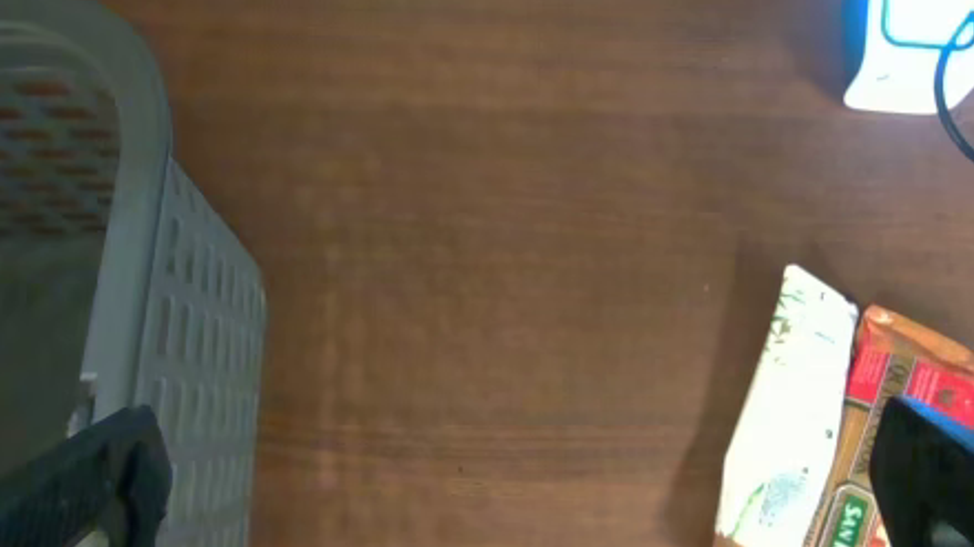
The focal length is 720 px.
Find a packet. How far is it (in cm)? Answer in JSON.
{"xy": [791, 419], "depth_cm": 47.5}
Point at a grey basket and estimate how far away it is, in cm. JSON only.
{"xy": [38, 277], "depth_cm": 52.8}
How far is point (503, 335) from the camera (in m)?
0.531
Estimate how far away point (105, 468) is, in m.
0.085
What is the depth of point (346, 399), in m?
0.517
